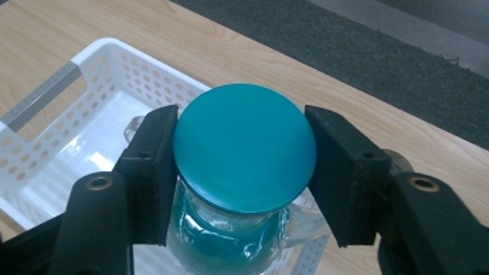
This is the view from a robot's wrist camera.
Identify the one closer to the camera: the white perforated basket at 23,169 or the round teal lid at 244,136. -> round teal lid
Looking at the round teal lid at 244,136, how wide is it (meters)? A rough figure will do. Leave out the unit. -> 0.04
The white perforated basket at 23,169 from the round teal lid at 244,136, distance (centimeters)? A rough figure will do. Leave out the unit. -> 28
